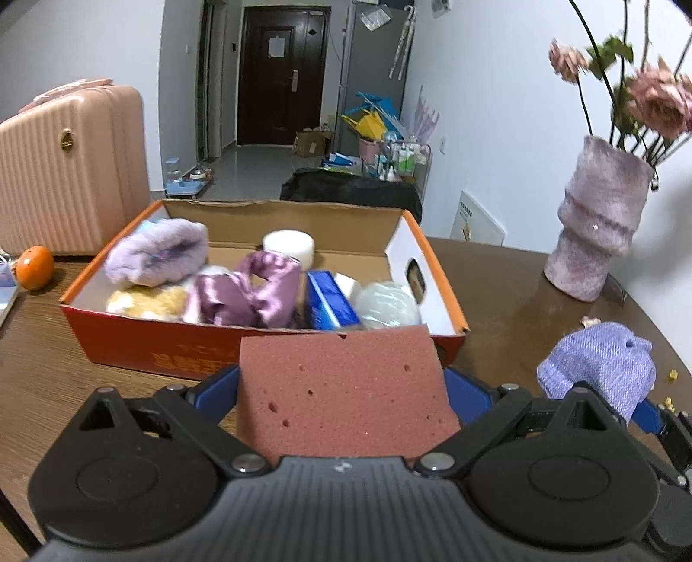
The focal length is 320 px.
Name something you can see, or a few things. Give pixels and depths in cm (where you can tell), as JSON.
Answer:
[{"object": "blue pack", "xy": [330, 304], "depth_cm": 25.0}, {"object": "satin scrunchie", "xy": [246, 298], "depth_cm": 22.1}, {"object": "clear ball", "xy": [389, 304]}, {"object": "box", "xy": [166, 349], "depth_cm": 21.1}, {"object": "white puck", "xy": [287, 244], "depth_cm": 37.1}, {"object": "yellow tuft", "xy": [146, 302], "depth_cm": 22.3}]

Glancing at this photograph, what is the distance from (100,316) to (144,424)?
0.163m

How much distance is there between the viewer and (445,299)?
25.6 cm

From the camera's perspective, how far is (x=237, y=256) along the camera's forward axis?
15.56 inches

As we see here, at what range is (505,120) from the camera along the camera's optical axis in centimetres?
94.8

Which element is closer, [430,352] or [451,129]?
[430,352]

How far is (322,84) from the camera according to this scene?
3.766 meters

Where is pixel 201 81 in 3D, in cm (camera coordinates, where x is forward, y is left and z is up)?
(268.8, 153.1, 222.0)

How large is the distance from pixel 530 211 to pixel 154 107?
2593 millimetres

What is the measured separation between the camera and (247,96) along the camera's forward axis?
3.760 meters

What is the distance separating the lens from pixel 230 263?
382 millimetres

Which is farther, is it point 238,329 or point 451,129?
point 451,129

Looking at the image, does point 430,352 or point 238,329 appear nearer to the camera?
point 430,352

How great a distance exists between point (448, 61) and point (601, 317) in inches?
66.70

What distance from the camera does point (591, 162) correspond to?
31.9cm

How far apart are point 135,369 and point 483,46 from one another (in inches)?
62.22

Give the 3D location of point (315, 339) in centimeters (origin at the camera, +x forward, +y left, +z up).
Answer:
(15.3, 1.4, -2.4)

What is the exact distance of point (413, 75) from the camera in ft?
6.903
